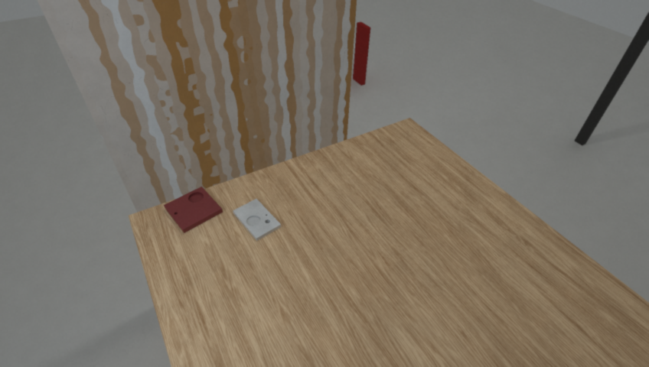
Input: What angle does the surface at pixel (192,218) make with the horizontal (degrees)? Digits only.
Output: 0
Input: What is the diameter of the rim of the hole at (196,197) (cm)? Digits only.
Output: 3.6
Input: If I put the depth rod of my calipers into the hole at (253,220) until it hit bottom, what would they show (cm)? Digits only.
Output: 0.4
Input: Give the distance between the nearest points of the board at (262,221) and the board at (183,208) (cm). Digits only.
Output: 2.5
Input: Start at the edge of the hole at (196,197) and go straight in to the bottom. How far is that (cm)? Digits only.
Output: 0.8
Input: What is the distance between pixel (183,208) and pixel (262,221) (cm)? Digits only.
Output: 18.9
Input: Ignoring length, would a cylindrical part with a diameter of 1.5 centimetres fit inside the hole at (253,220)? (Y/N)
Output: Y
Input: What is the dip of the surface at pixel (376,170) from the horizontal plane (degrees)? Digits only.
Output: 0
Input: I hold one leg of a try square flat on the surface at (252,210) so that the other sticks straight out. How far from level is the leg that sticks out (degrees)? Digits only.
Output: 90
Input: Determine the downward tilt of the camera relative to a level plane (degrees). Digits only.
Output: 44
